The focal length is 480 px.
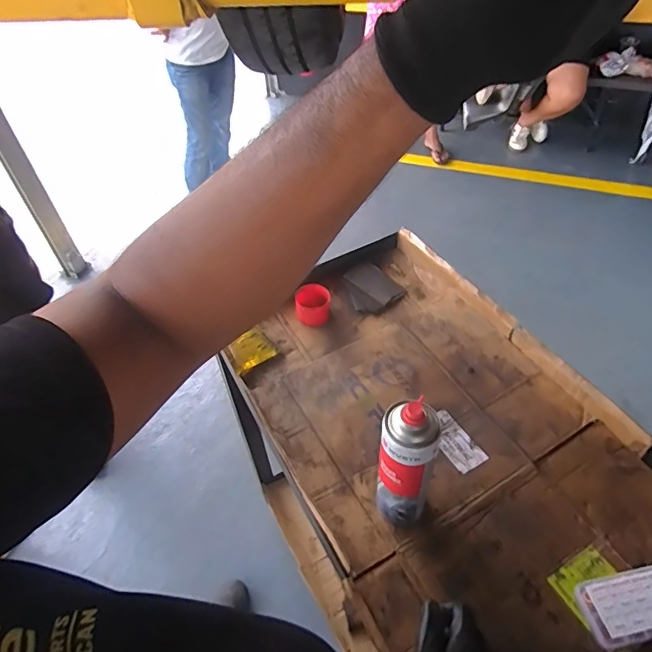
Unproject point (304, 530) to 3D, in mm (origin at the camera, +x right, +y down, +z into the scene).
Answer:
(-63, 579, 1374)

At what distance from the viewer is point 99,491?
163.0cm

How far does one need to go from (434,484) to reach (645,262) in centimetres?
222.6

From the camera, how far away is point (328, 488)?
699 mm

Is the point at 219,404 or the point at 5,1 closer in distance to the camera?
the point at 5,1

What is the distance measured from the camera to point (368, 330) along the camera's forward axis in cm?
89.6

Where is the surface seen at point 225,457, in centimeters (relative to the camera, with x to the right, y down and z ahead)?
(-34.4, 44.5, 162.9)

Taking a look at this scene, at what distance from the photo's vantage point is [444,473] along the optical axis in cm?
70.3

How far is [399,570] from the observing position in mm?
622

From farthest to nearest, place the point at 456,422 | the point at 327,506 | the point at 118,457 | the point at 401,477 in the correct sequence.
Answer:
the point at 118,457
the point at 456,422
the point at 327,506
the point at 401,477

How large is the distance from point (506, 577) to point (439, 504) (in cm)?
11.2

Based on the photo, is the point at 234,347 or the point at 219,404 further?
the point at 219,404

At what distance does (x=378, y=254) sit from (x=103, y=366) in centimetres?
81.3

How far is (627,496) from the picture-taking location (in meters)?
0.675

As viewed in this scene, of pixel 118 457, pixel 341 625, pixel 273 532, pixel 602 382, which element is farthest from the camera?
pixel 602 382

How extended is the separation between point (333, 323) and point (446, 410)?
0.880 feet

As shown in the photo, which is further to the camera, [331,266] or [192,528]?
[192,528]

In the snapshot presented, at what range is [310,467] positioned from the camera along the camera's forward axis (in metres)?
0.719

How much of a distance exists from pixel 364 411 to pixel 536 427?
0.262 m

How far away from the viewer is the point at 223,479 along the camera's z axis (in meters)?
1.579

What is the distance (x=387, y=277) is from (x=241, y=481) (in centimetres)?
92.2

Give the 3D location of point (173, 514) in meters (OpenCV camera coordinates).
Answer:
(-0.488, 0.600, 1.534)

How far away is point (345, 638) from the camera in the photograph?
1236 mm
